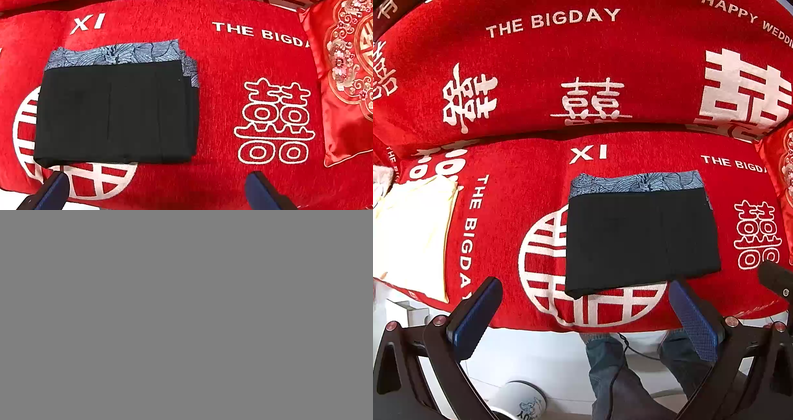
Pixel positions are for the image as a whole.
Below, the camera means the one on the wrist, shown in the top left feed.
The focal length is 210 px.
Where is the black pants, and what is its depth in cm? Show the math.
Pixel: (116, 115)
Opposite edges: (114, 44), (117, 164)
Span in the image = sqrt((117 - 114)**2 + (164 - 44)**2) = 120 px
Actual span ~ 19.9 cm
Depth = focal length * actual span / span in the image = 210 * 19.9 / 120 = 34.8 cm
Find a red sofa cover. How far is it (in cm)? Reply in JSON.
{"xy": [229, 179], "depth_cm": 36.3}
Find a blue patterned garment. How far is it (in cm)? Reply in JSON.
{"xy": [114, 55], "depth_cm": 34.6}
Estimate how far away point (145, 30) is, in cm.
43.5
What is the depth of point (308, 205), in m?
0.351
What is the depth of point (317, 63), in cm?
38.5
